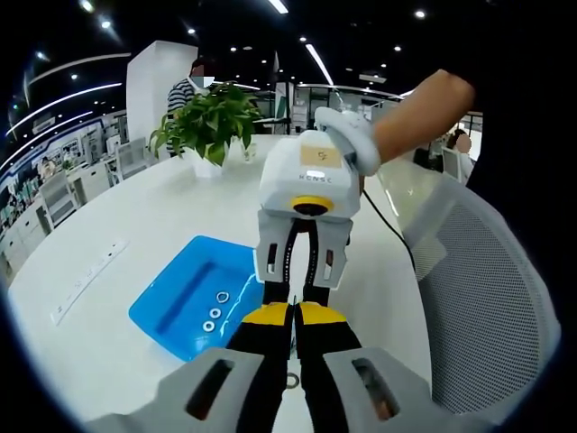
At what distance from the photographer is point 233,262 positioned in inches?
10.57

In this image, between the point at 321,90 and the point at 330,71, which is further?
the point at 321,90

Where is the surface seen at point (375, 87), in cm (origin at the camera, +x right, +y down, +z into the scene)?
(265.6, -417.3, 467.3)

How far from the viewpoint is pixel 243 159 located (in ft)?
2.84

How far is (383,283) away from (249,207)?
339 mm

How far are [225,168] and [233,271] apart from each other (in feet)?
1.91

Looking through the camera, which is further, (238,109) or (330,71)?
(330,71)

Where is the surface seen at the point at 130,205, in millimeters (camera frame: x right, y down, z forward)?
(-541, -42, 463)

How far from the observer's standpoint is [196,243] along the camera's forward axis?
26.0 centimetres

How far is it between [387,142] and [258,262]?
20.1 centimetres

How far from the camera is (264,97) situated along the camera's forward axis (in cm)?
484.9

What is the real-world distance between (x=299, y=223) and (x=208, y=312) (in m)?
0.17

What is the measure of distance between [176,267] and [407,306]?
331 mm

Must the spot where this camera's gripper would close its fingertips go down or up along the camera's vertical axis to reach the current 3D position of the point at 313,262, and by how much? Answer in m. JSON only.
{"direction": "up", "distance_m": 0.019}

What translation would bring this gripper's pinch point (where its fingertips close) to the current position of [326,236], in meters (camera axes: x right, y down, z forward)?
(0.026, -0.042, 0.049)

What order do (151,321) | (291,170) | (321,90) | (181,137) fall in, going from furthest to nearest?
(321,90) > (181,137) > (151,321) > (291,170)

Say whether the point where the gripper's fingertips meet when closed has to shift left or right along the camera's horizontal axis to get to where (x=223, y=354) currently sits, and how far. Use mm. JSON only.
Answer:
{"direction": "left", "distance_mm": 29}

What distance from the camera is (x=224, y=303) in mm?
225

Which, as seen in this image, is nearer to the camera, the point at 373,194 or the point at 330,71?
the point at 373,194

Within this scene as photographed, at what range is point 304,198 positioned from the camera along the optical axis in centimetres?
11.2

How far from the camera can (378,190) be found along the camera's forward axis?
1.883 ft

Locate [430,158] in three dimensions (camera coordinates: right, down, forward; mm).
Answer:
(3668, -1585, 3942)

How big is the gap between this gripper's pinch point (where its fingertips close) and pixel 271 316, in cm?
2.8

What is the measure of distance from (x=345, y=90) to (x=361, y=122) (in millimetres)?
6419

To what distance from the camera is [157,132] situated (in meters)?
0.48

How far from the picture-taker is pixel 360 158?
118mm

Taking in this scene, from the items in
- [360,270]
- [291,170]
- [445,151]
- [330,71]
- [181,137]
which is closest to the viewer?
[291,170]
